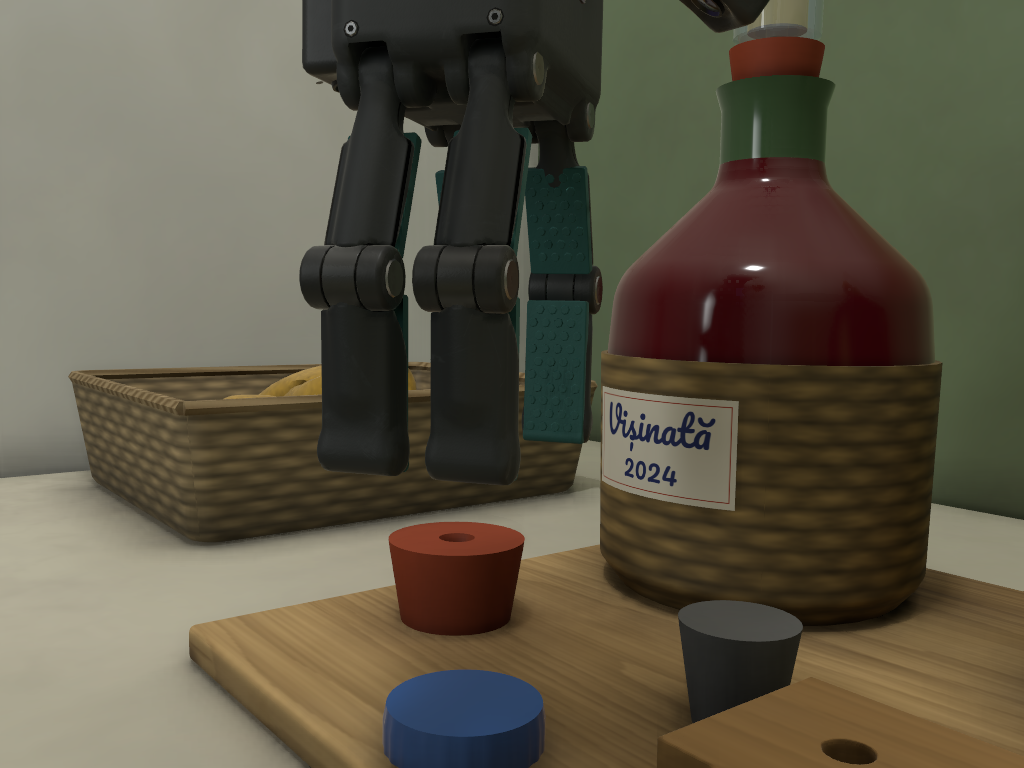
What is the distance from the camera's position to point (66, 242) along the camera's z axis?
30.88 inches

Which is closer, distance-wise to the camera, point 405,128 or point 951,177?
point 951,177

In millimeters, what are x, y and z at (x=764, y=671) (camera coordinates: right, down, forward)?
(75, 86, 275)

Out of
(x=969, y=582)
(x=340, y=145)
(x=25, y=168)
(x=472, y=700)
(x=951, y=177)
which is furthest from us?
(x=340, y=145)

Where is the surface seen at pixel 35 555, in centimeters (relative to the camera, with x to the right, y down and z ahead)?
(-27.1, 9.8, 52.4)

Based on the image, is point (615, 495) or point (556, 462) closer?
point (615, 495)

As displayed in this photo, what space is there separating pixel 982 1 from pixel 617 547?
53.8 cm

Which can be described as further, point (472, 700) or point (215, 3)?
point (215, 3)

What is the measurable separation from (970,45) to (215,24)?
642 millimetres

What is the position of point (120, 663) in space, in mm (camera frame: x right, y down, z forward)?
(-158, 113, 371)

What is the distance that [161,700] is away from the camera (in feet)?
1.11

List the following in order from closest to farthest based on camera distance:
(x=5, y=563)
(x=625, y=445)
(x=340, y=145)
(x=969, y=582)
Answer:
1. (x=625, y=445)
2. (x=969, y=582)
3. (x=5, y=563)
4. (x=340, y=145)

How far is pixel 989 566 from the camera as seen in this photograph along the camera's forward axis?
0.54m

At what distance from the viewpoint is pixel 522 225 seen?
3.565 ft

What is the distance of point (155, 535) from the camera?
574 millimetres

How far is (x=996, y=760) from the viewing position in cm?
20.2

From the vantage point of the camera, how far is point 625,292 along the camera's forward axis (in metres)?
0.42

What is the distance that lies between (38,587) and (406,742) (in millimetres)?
296

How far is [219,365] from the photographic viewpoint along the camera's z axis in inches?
34.44

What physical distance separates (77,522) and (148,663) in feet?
0.89

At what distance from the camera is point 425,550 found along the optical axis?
36.6cm

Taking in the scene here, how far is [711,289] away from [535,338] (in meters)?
0.11

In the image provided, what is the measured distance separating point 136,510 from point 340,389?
1.560 feet
